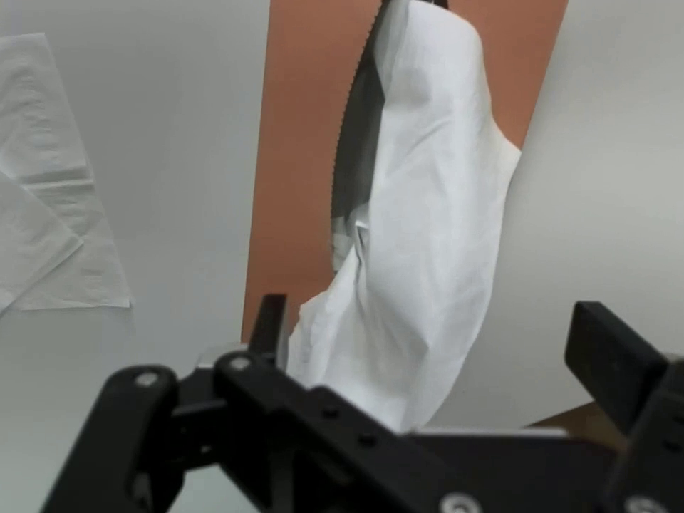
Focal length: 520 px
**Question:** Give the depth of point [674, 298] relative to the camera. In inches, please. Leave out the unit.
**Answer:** 15.4

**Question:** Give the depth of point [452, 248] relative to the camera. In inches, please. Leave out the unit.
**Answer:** 6.6

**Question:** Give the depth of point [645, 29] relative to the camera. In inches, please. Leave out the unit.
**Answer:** 12.5

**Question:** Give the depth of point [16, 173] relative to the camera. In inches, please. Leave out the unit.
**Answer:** 14.9

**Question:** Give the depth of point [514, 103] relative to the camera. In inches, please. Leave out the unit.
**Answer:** 8.6

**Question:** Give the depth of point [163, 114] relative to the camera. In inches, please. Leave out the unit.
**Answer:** 14.1

